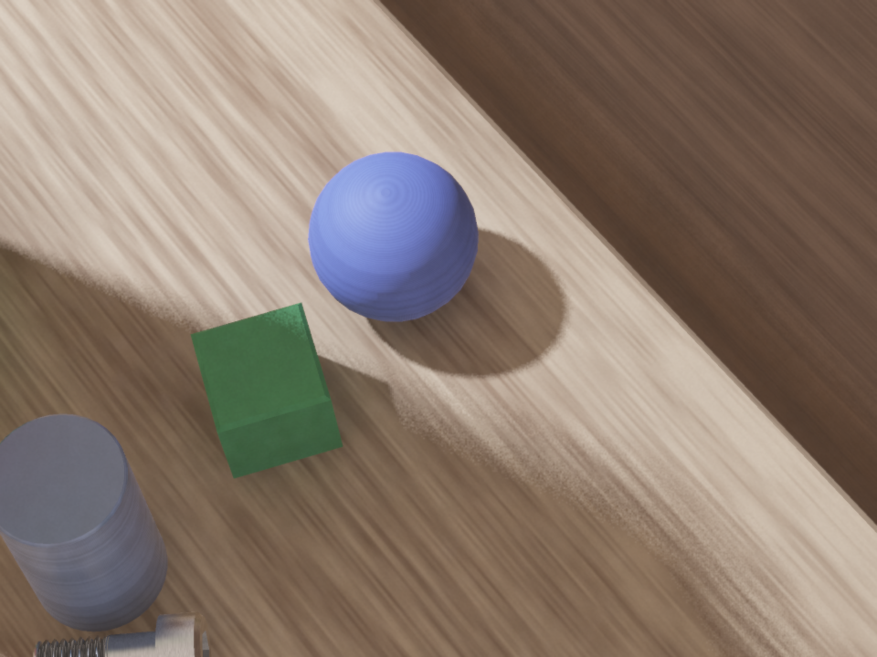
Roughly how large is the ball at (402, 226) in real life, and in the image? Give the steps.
Real size: about 3.9 cm
Endpoints: (333, 296), (453, 177)
Apparent size = sqrt((453 - 333)^2 + (296 - 177)^2) = 169 px
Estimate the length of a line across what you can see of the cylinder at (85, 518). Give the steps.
Real size: about 3.0 cm
Endpoints: (11, 552), (141, 494)
Apparent size = sqrt((141 - 11)^2 + (552 - 494)^2) = 142 px
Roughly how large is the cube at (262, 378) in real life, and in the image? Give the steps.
Real size: about 3.5 cm
Endpoints: (245, 319), (287, 461)
Apparent size = sqrt((287 - 245)^2 + (461 - 319)^2) = 148 px
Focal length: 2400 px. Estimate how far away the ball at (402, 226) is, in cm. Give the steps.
Depth = focal length * real size / apparent size = 2400 * 3.9 / 169 = 55.4 cm
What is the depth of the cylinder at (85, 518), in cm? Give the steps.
Depth = focal length * real size / apparent size = 2400 * 3.0 / 142 = 50.7 cm
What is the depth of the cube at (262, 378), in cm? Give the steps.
Depth = focal length * real size / apparent size = 2400 * 3.5 / 148 = 56.8 cm
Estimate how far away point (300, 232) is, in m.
0.589
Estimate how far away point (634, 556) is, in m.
0.542
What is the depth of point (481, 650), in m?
0.534
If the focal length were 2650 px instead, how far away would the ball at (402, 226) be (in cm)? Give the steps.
Depth = focal length * real size / apparent size = 2650 * 3.9 / 169 = 61.2 cm
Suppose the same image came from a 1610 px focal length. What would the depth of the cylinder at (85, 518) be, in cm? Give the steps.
Depth = focal length * real size / apparent size = 1610 * 3.0 / 142 = 34.0 cm
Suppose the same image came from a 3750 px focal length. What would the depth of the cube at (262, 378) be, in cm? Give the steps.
Depth = focal length * real size / apparent size = 3750 * 3.5 / 148 = 88.7 cm
